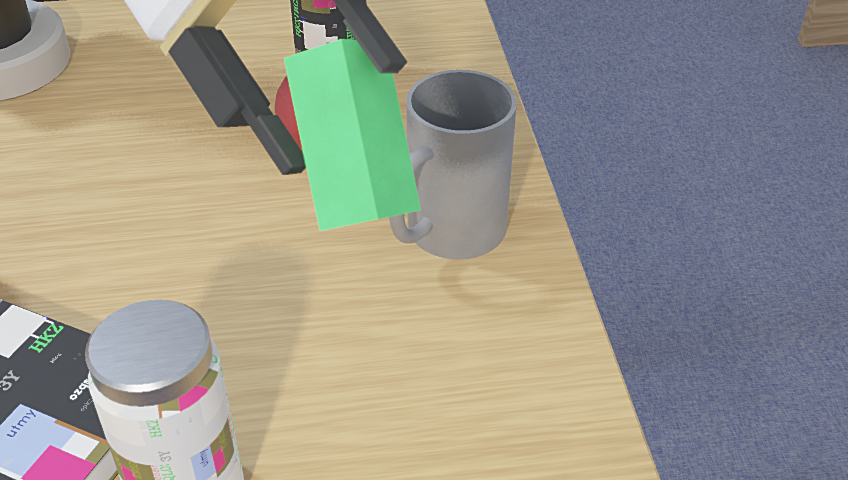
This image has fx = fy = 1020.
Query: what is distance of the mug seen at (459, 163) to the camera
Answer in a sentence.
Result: It's roughly 64.5 cm from the lens.
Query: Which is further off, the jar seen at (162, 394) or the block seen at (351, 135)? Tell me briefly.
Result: the jar
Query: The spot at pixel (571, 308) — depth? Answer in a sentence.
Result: I'd say 66.8 cm.
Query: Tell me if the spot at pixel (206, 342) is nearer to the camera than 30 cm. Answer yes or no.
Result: no
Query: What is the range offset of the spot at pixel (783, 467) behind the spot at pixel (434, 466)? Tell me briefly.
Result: Something like 103.8 cm.
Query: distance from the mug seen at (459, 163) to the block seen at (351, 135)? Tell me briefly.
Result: Around 26.5 cm.
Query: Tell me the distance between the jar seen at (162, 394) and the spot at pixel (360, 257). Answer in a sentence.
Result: The distance is about 25.9 cm.
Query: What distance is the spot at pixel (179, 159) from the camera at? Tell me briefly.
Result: About 78.1 cm.
